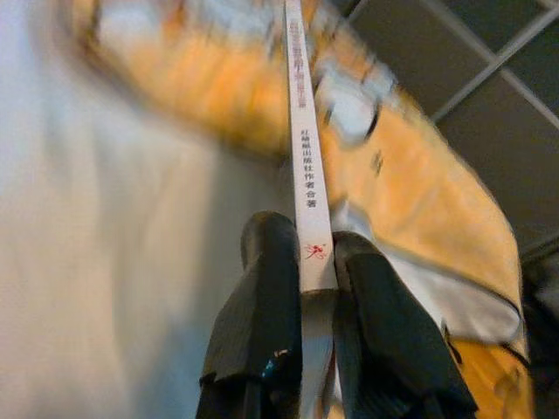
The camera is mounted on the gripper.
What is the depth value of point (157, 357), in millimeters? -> 179 millimeters
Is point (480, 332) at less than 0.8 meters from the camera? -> yes
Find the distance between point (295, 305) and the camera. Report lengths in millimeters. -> 65 millimeters
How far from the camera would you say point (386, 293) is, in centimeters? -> 6.7 centimeters
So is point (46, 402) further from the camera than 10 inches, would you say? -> no
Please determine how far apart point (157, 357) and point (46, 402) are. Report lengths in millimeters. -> 48 millimeters
